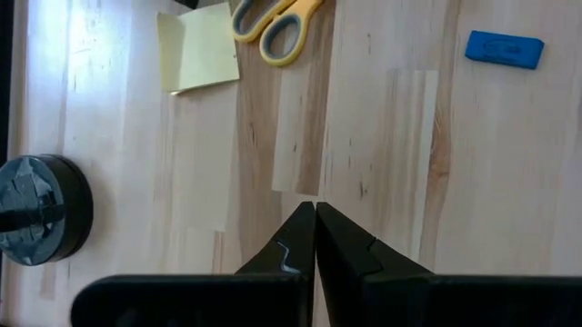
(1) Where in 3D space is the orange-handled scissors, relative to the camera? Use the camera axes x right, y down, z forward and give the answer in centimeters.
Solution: [-2.0, -13.2, 26.8]
